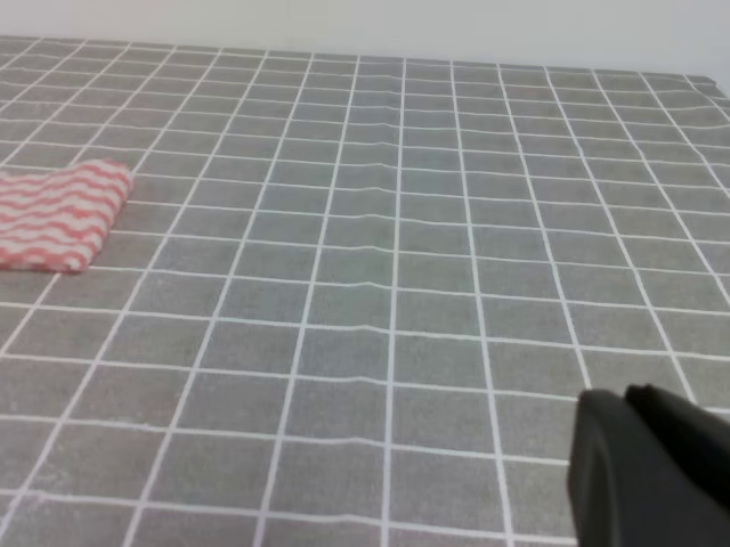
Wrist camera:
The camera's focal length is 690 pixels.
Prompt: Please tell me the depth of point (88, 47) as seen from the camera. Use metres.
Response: 0.702 m

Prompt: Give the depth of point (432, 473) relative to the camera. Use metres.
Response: 0.287 m

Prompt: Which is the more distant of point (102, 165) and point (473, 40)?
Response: point (473, 40)

